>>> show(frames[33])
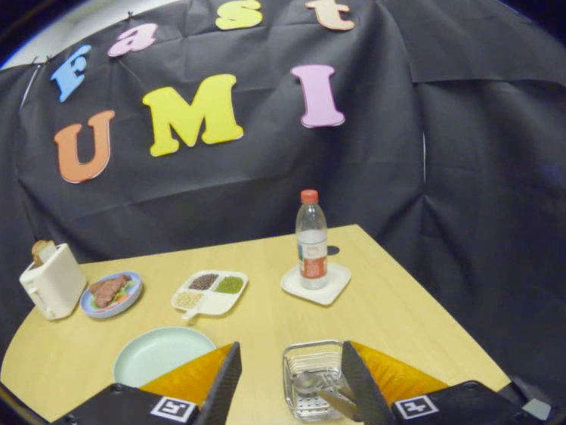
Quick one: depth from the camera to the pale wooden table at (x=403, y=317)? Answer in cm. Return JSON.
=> {"value_cm": 35.5}
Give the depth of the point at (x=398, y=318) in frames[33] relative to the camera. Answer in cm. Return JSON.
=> {"value_cm": 35.3}
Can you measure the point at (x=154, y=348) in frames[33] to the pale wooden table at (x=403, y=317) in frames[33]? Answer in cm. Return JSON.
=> {"value_cm": 46.2}
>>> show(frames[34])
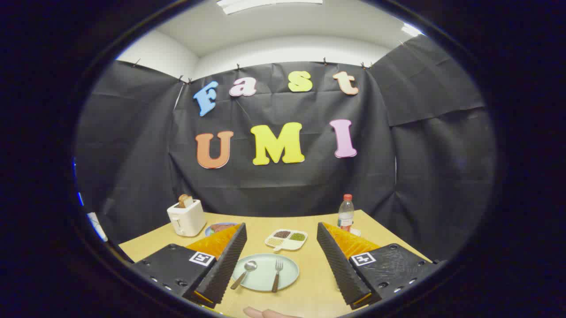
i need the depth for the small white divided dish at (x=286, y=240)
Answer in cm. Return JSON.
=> {"value_cm": 50.5}
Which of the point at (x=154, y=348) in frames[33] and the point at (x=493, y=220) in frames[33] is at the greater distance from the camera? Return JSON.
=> {"value": "point at (x=493, y=220) in frames[33]"}
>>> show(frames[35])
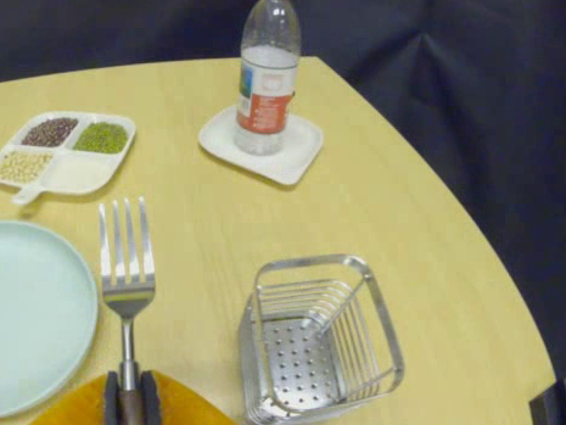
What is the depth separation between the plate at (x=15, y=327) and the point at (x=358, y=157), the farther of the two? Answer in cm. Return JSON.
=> {"value_cm": 25.0}
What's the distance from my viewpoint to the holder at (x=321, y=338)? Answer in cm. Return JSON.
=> {"value_cm": 30.2}
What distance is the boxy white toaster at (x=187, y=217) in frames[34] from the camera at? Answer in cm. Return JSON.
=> {"value_cm": 44.9}
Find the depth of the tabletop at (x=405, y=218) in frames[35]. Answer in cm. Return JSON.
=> {"value_cm": 42.2}
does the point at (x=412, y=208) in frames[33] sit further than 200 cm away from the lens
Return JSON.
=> {"value": false}
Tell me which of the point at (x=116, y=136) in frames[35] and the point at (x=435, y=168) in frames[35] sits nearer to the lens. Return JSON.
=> {"value": "point at (x=116, y=136) in frames[35]"}
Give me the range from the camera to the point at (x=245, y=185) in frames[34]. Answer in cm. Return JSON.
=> {"value_cm": 93.8}
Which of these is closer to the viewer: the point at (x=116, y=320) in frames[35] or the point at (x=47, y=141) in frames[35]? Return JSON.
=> {"value": "point at (x=116, y=320) in frames[35]"}
